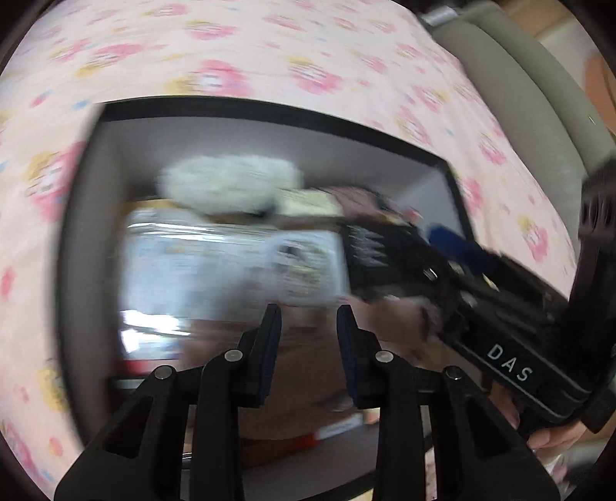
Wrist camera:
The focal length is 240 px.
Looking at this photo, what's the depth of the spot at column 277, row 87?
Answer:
25.3 centimetres, roughly.
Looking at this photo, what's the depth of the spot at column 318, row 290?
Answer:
17.4 centimetres, roughly.
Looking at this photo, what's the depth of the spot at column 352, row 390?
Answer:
7.0 centimetres, roughly.
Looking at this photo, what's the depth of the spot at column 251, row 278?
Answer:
15.8 centimetres, roughly.
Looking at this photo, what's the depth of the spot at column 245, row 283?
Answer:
15.6 centimetres, roughly.
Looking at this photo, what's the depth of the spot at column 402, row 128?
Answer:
32.8 centimetres, roughly.
